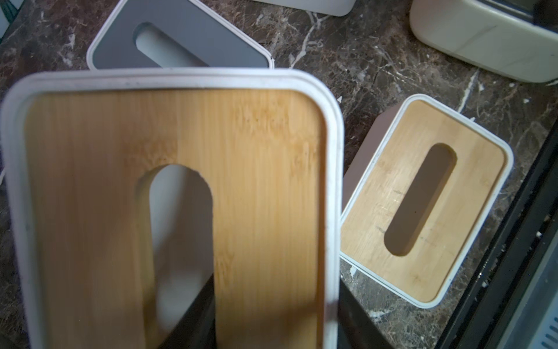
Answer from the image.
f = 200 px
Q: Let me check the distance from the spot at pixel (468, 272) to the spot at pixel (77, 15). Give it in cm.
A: 62.0 centimeters
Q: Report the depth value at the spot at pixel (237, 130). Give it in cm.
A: 6.8 centimeters
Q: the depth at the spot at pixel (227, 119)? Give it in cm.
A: 6.7 centimeters
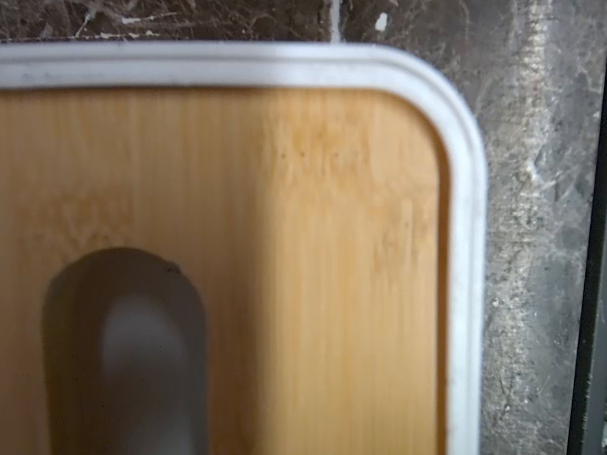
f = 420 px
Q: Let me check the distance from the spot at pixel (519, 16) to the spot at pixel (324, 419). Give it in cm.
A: 17.3 centimeters
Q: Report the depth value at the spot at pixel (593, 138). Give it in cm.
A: 16.8 centimeters
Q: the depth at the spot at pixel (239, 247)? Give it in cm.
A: 7.0 centimeters
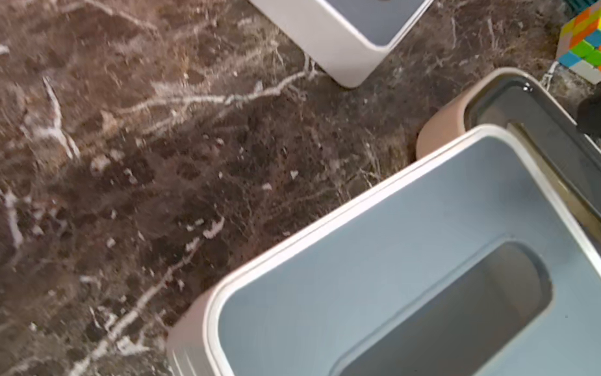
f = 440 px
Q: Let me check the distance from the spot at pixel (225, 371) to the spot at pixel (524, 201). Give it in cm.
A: 15.5 centimeters
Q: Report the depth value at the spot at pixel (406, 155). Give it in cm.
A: 43.8 centimeters
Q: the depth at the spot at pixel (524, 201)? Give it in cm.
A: 21.8 centimeters
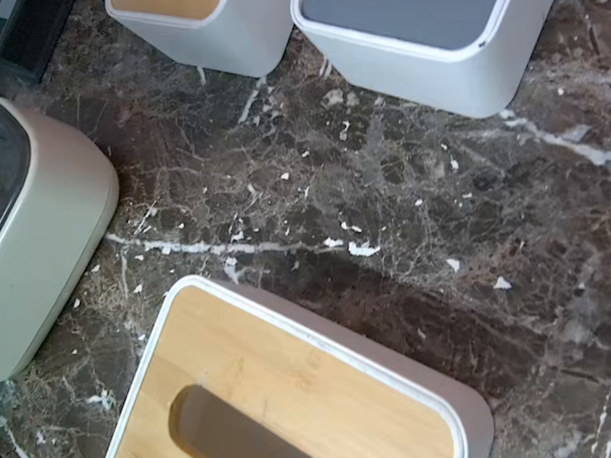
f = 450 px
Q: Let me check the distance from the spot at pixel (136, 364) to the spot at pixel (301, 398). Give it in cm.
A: 18.9 centimeters
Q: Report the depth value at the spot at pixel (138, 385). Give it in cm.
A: 25.9 centimeters
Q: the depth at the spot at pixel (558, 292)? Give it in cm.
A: 20.6 centimeters
